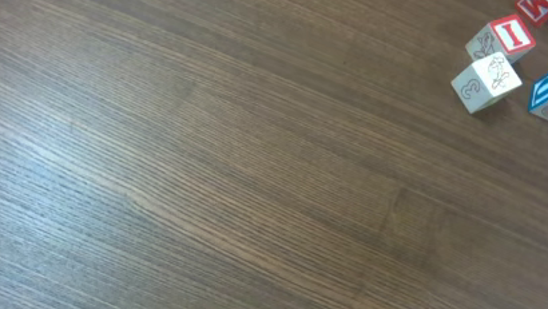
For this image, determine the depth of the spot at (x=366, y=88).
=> ~13.2 in
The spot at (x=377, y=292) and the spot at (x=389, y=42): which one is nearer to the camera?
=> The spot at (x=377, y=292)
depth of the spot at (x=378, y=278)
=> ~11.1 in
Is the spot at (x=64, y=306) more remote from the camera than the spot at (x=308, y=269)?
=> No
